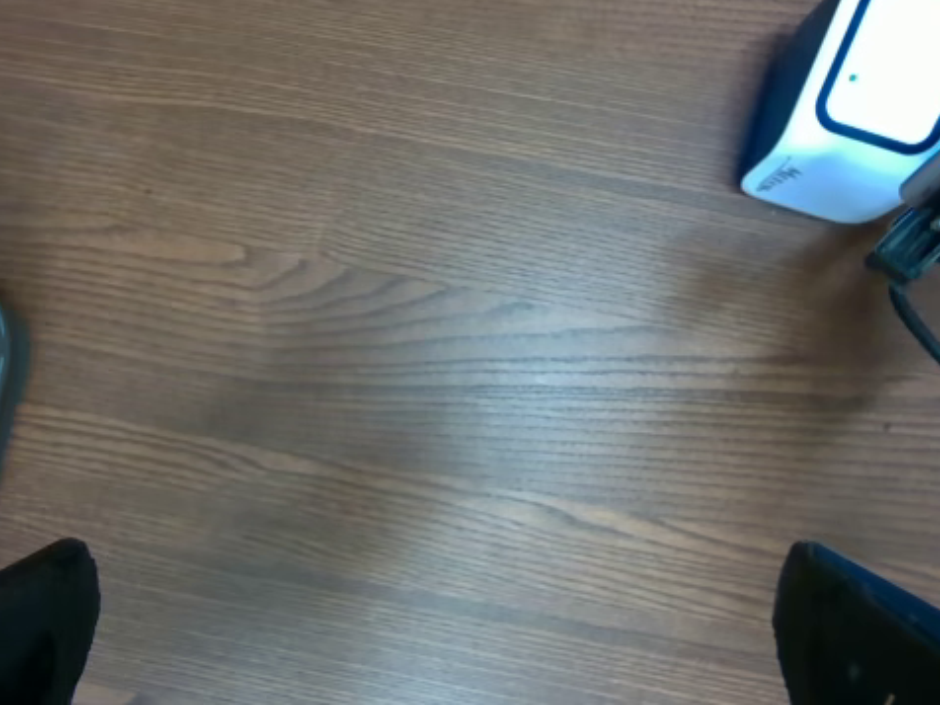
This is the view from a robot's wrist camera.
(1) whats the distance to the scanner at (869, 93) from the gripper fingers
Use inches.
Solution: 15.7 in
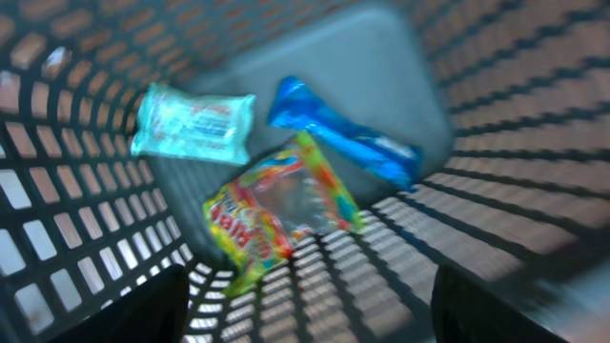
(2) whats the distance to the blue packet at (348, 143) from the gripper fingers
Use inches.
Solution: 10.9 in
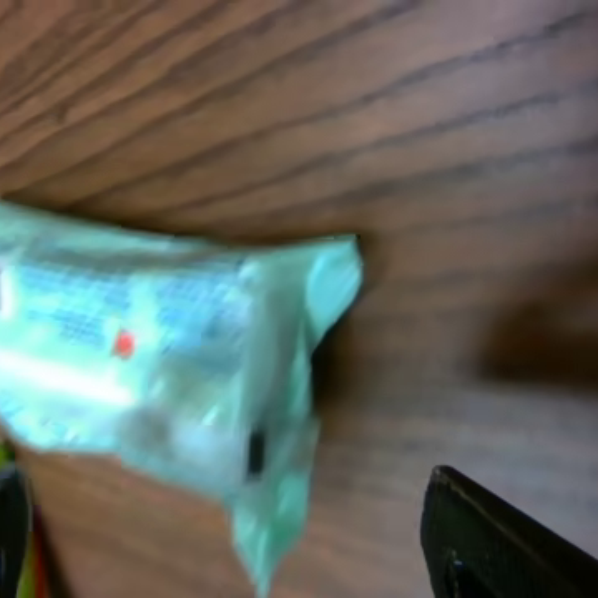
(3) whats the distance to the packet at (132, 356) from the gripper fingers
Use inches.
Solution: 1.5 in
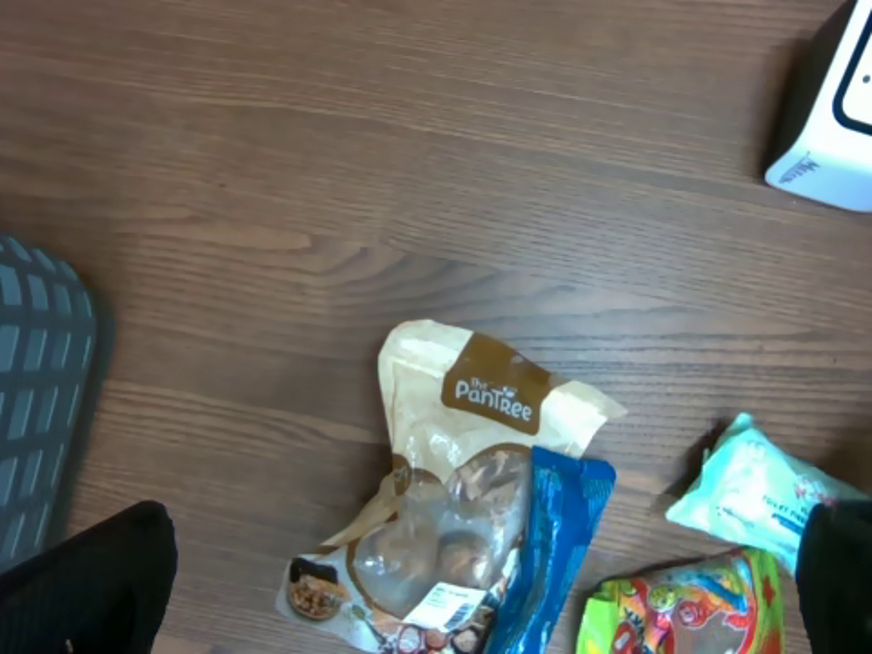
(4) whats the distance to the blue packet from the gripper fingers
Use inches.
Solution: 11.5 in
